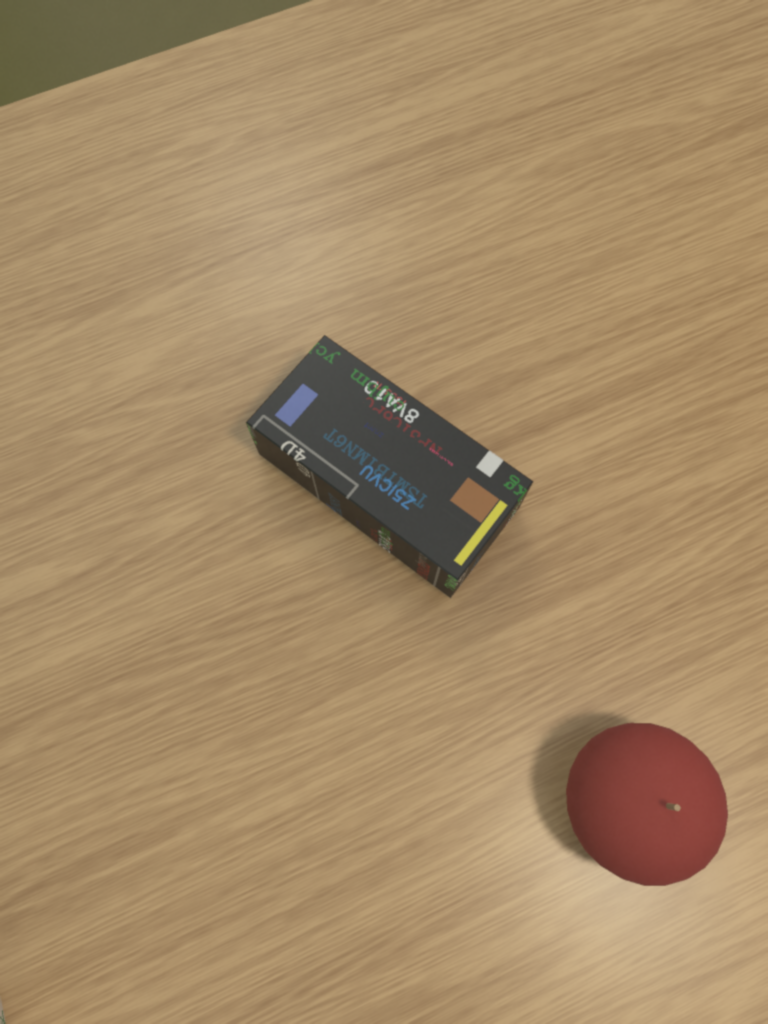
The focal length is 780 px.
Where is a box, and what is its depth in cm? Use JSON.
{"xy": [388, 464], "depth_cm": 39.6}
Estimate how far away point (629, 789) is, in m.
0.34
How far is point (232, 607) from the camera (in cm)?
42.2
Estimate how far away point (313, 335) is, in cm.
47.0
